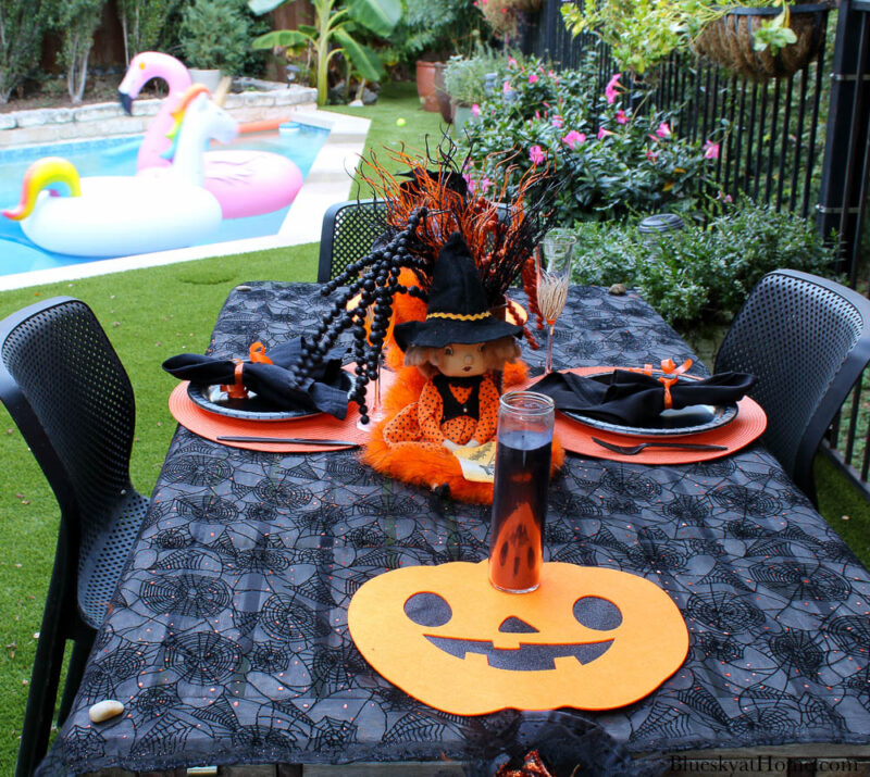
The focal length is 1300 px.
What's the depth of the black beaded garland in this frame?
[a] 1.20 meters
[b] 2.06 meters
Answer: [b]
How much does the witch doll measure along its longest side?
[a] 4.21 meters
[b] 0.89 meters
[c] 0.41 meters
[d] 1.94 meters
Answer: [c]
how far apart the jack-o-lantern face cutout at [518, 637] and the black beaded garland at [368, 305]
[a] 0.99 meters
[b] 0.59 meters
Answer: [b]
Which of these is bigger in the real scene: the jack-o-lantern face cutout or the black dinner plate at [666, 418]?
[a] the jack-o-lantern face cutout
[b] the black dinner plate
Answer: [a]
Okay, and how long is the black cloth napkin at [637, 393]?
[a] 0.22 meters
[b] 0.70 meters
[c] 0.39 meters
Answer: [c]
